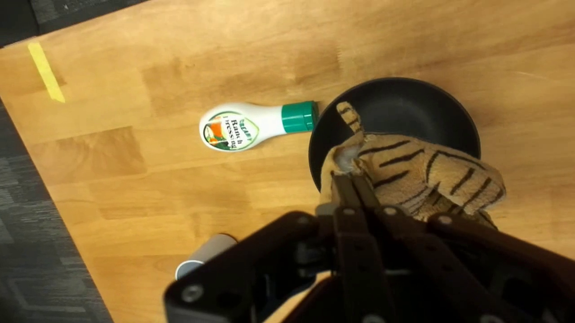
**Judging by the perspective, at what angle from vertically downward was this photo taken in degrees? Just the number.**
27

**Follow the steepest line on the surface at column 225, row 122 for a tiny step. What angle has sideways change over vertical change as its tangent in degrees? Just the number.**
80

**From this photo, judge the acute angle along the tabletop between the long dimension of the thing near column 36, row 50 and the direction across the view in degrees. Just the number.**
75

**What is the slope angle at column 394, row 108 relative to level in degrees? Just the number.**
12

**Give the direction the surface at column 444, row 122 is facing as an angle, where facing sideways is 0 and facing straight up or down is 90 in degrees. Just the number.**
34

